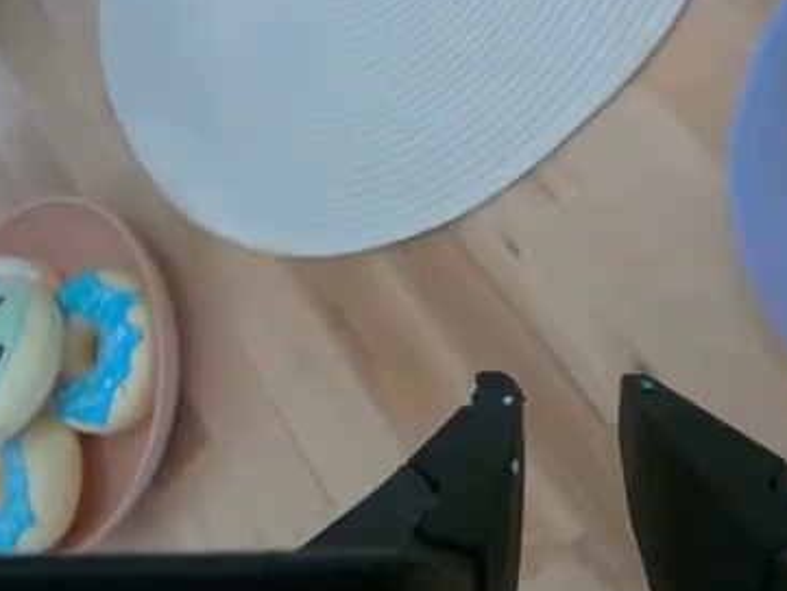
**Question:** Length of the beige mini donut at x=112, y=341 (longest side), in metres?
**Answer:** 0.079 metres

